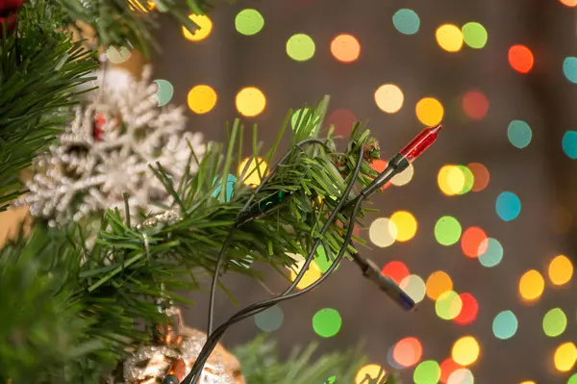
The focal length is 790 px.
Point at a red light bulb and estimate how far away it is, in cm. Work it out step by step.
Position in the image: (420, 143)
Opposite edges: (405, 157), (441, 125)
Size in the image = sqrt((441 - 405)**2 + (157 - 125)**2) = 48 px
Physical size ~ 1.7 cm
Depth = focal length * physical size / size in the image = 790 * 1.7 / 48 = 28.0 cm
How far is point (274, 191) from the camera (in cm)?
28.7
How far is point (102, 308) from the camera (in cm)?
27.7
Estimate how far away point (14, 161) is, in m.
0.286
